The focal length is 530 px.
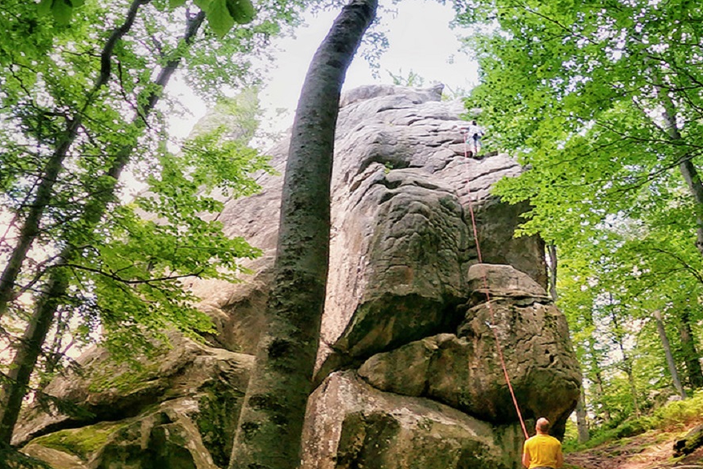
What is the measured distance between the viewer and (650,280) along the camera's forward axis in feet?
28.7

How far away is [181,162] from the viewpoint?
8769mm

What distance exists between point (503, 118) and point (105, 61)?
6676mm

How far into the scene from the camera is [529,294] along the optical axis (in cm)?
1302

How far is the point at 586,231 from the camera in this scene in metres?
8.24

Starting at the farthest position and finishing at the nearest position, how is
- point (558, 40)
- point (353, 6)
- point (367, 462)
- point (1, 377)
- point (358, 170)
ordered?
point (358, 170)
point (367, 462)
point (558, 40)
point (1, 377)
point (353, 6)

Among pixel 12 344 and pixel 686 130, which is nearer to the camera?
pixel 12 344

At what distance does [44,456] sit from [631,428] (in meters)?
15.6

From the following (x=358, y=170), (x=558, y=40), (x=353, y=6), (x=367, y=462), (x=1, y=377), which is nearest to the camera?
(x=353, y=6)

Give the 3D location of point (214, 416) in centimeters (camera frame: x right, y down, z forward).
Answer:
(-250, 343, 1055)

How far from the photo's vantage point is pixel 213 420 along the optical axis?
10.5 m

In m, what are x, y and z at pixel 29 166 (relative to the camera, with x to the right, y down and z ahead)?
(-3.01, -0.65, 5.47)

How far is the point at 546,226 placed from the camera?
8.48 m

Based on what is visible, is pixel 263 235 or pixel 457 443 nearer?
pixel 457 443

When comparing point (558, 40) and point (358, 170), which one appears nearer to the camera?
point (558, 40)

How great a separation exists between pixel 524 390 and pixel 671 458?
349cm

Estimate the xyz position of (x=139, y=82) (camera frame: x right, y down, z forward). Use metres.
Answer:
(-3.36, -2.47, 9.05)

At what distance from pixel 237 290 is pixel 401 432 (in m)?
6.08

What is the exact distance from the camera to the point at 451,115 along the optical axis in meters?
18.8

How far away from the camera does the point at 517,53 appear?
7.25 metres

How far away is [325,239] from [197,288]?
13.6 metres

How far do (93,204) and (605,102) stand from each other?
587cm

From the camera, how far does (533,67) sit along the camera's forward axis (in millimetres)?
7149
